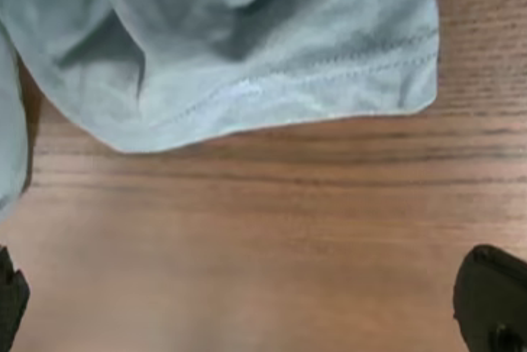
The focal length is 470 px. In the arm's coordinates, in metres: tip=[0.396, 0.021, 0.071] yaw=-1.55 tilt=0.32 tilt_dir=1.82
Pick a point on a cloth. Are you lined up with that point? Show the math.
Cloth: at (214, 13)
Spot straight below the gripper: (314, 137)
Error right in the picture: about -0.027 m
Error up in the picture: about 0.047 m
Picture right, in the arm's axes = (cos(yaw), sin(yaw)) = (cos(-1.55), sin(-1.55)) = (0.021, -1.000)
Picture up, in the arm's axes = (-sin(yaw), cos(yaw)) = (1.000, 0.021)
Move = error right * picture right + error up * picture up = -0.027 * (0.021, -1.000) + 0.047 * (1.000, 0.021) = (0.046, 0.028) m
New position = tip + move = (0.396, 0.021) + (0.046, 0.028) = (0.442, 0.049) m
Length of the move = sqrt(0.046^2 + 0.028^2) = 0.054 m
Lined up (within 0.02 m)? 0.054 >= 0.02, so no
